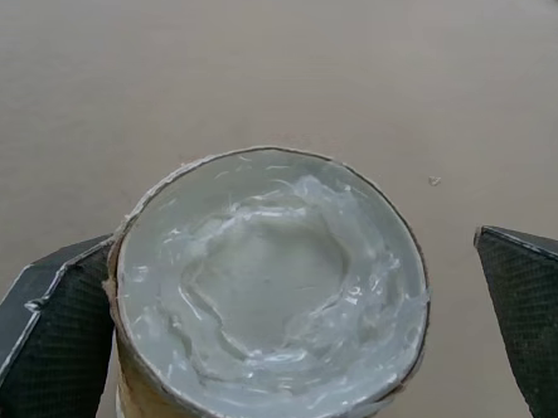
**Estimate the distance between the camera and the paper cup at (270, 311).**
8.0 cm

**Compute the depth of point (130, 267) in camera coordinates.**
7.8 cm

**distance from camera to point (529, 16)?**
25.8 cm

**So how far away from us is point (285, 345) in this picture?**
7.8 cm

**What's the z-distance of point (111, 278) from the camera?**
7.9 cm

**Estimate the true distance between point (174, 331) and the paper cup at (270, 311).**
1.5 cm

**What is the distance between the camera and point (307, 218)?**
8.8 cm

